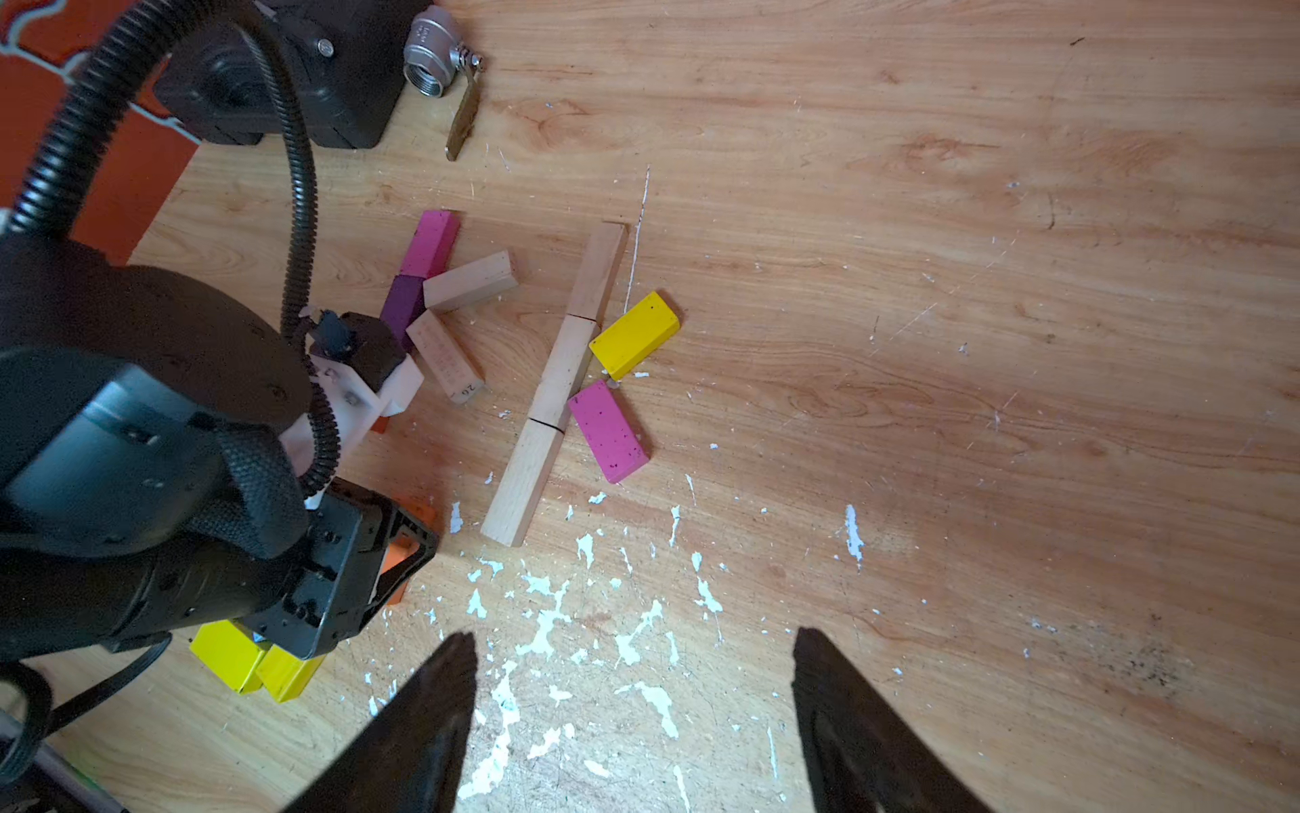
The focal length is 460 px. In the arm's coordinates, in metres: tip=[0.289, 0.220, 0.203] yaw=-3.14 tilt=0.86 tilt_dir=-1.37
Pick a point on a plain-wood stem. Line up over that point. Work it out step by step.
Plain-wood stem: at (556, 381)
Going straight down, the gripper lands at: (712, 612)
Offset right in the picture ≈ -0.099 m
Offset up in the picture ≈ 0.138 m
Picture right, in the arm's axes = (cos(yaw), sin(yaw)) = (cos(-3.14), sin(-3.14)) = (-1.000, -0.002)
Picture up, in the arm's axes = (-sin(yaw), cos(yaw)) = (0.002, -1.000)
Move = offset right * picture right + offset up * picture up = -0.099 * (-1.000, -0.002) + 0.138 * (0.002, -1.000) = (0.099, -0.138) m
New position = tip + move = (0.289, 0.220) + (0.099, -0.138) = (0.388, 0.082) m
Distance to move = sqrt(0.099^2 + (-0.138)^2) = 0.170 m
Lined up to begin with (within 0.02 m)? 0.170 >= 0.02, so no
